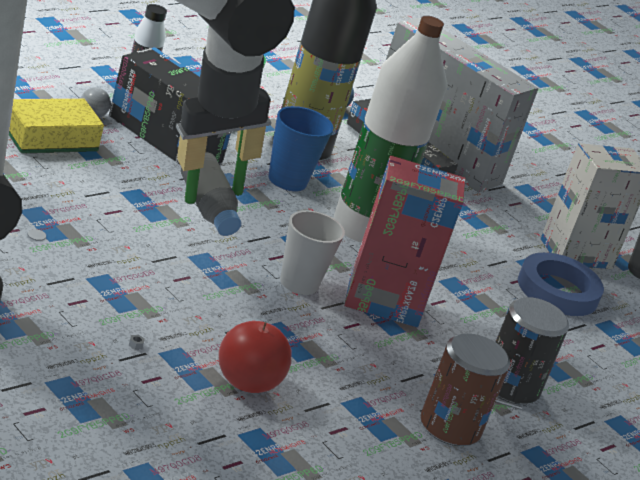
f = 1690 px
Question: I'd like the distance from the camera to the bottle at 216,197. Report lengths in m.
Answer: Around 2.0 meters.

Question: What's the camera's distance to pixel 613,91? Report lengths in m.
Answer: I'd estimate 2.9 meters.

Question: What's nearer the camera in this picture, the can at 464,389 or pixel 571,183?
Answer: The can at 464,389 is the nearer one.

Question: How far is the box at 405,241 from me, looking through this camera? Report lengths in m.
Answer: That's 2.0 meters.

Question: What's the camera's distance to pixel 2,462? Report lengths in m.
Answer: Approximately 1.7 meters.

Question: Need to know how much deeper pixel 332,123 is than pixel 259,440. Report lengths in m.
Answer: That's about 0.5 meters.

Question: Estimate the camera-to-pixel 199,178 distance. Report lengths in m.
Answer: I'd say 2.0 meters.

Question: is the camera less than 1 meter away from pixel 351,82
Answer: No.

